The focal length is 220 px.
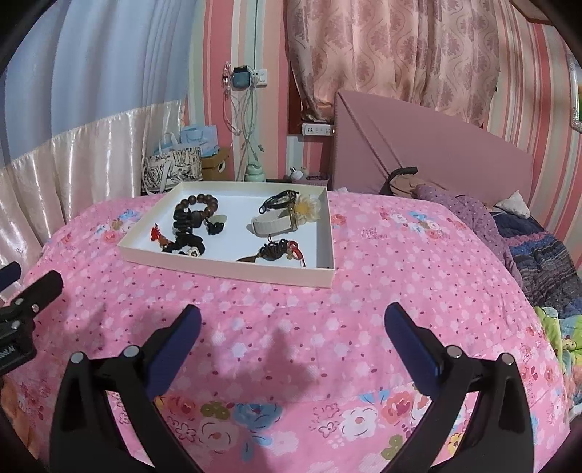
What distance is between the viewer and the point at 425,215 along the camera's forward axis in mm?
436

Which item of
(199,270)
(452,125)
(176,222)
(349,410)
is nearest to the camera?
(349,410)

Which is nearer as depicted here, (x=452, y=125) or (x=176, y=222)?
(x=176, y=222)

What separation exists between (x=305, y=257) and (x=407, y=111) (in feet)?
3.65

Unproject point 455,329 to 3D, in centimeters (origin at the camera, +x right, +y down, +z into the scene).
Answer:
(20.8, 11.4, 20.9)

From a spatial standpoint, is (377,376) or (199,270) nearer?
(377,376)

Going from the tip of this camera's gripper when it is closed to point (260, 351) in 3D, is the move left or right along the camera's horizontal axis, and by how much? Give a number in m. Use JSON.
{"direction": "left", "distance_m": 0.032}

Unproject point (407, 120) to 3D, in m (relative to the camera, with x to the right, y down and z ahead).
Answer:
(0.620, -0.626, 0.955)

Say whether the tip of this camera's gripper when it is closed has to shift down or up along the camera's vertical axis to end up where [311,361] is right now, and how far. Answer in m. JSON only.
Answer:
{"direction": "down", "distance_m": 0.084}

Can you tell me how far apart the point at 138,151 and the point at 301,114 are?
801 mm

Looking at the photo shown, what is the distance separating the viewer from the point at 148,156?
73.6 centimetres

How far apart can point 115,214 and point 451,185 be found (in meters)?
1.60

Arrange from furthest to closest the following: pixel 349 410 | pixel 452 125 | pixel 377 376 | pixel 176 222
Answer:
pixel 452 125
pixel 176 222
pixel 377 376
pixel 349 410

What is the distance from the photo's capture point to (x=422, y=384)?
61mm

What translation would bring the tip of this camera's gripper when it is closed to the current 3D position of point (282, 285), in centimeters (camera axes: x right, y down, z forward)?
(-1.2, 2.3, 15.1)

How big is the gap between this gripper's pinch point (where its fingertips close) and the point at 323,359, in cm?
11.3

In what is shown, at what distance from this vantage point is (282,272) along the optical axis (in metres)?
0.27

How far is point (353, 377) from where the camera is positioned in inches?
7.09

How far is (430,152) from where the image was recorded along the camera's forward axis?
102.2 cm

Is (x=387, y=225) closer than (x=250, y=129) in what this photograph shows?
Yes

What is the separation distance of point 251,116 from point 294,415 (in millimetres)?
1183

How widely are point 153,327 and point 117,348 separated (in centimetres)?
5.7

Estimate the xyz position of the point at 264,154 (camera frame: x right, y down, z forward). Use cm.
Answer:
(-13.9, -45.4, 113.9)

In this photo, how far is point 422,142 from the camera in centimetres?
100.0

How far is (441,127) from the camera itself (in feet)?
3.17

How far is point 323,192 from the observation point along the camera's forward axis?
1.465 feet

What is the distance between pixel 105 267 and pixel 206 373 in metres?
0.26
